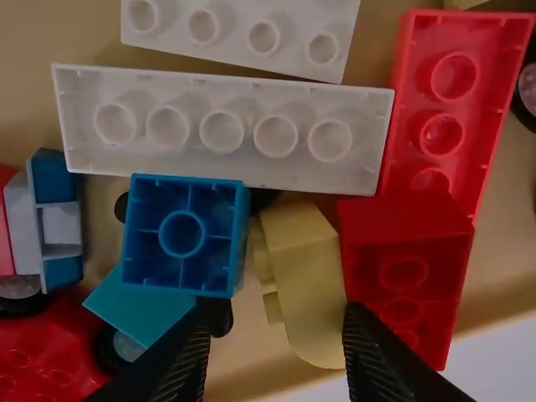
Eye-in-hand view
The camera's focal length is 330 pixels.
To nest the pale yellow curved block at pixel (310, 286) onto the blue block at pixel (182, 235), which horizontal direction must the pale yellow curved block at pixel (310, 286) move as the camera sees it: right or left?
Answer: left
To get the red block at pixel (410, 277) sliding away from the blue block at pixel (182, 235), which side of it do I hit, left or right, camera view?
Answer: left
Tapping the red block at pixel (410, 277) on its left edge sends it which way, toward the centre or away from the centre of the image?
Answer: away from the centre
